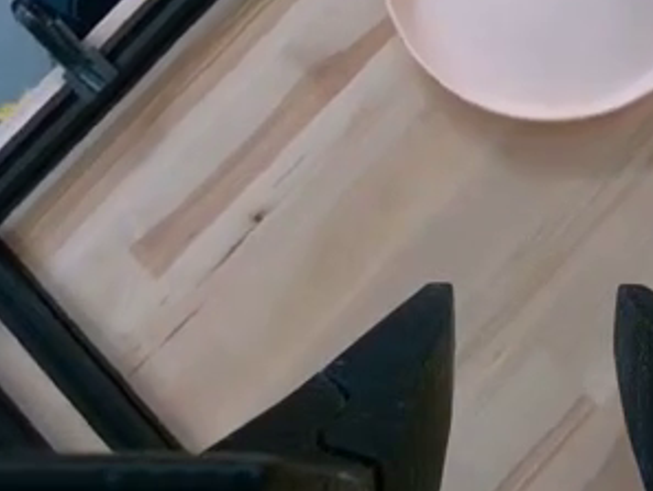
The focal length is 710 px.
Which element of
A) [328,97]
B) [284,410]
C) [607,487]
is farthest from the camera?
[328,97]

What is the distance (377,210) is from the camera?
0.396m

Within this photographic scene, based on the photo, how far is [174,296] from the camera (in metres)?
0.427

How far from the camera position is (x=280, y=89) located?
1.371 feet

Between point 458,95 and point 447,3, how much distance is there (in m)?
0.061

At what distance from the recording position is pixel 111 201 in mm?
443

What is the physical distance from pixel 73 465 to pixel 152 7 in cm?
42.0

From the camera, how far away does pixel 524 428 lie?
0.364 metres

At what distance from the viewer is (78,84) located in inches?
16.68

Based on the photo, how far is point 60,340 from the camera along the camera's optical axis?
16.86 inches

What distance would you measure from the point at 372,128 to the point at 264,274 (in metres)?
0.100

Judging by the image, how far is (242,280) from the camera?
0.416 meters

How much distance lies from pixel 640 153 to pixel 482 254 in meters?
0.101

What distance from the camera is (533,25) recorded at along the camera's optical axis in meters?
0.375

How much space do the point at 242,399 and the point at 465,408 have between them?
0.398 ft

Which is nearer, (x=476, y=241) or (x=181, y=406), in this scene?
(x=476, y=241)

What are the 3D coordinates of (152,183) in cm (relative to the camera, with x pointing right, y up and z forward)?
(-9.7, 3.6, 43.7)

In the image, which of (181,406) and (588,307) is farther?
(181,406)

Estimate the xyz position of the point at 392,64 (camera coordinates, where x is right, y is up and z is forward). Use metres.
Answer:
(0.037, 0.102, 0.399)

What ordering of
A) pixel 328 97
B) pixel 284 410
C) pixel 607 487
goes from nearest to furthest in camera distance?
1. pixel 284 410
2. pixel 607 487
3. pixel 328 97

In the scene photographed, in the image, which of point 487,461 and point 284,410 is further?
point 487,461

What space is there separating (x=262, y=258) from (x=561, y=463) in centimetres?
19.4

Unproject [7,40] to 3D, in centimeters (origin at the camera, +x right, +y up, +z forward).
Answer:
(-60.7, 40.2, 151.0)
